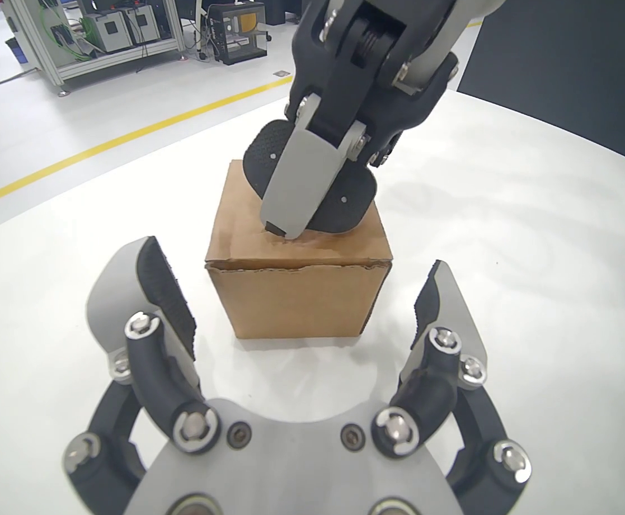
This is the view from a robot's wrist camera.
the small brown carton at pixel x=297, y=280/point x=395, y=220 farther from lens: Point x=395, y=220.
point x=482, y=405 depth: 7.9 cm.
point x=113, y=77 distance to camera: 218.8 cm.
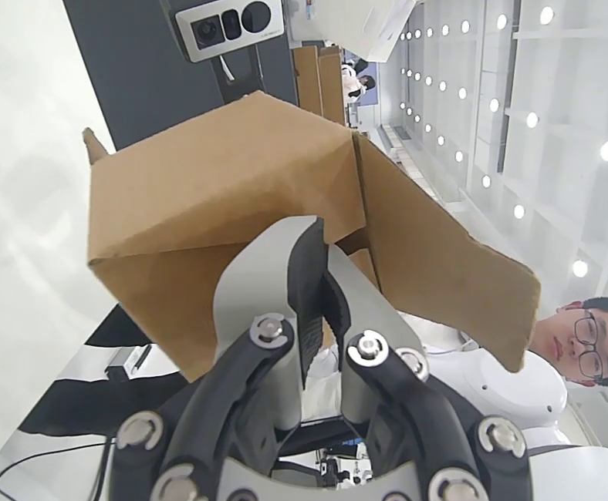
point x=115, y=413/point x=22, y=276 farther from lens: Point x=115, y=413.
point x=267, y=282 depth: 10.1 cm.
point x=292, y=99 distance to camera: 104.6 cm.
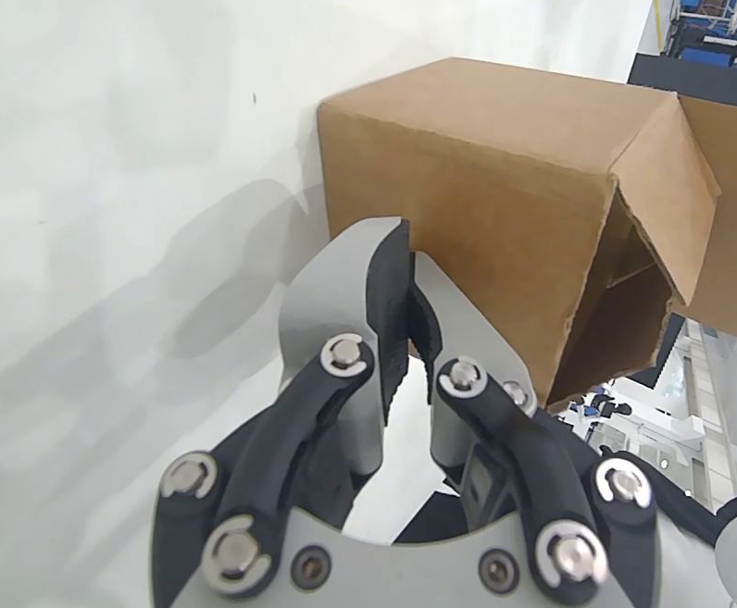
point x=229, y=340/the carton at pixel x=477, y=181 farther from lens: Point x=229, y=340.
point x=266, y=465 depth: 7.3 cm.
point x=79, y=221 distance to camera: 8.4 cm.
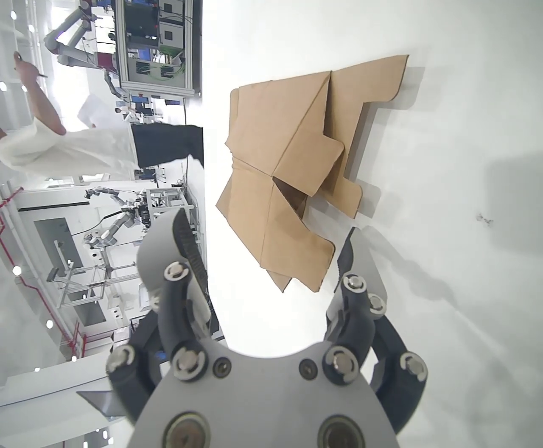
point x=440, y=337/point x=116, y=217 farther from lens: Point x=116, y=217.
the carton at pixel x=292, y=170 depth: 13.2 cm.
point x=456, y=393 distance to camera: 9.0 cm.
